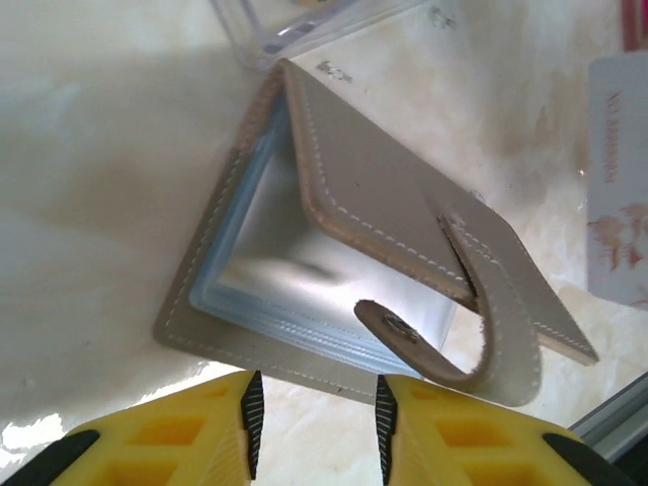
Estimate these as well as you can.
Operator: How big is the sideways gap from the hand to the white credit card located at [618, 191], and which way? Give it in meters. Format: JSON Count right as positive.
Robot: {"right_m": 0.083}
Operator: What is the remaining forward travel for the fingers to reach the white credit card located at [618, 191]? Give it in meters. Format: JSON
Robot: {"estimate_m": 0.038}
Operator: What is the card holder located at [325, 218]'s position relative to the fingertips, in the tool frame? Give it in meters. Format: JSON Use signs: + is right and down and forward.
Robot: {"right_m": 0.001, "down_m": -0.048, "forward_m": -0.009}
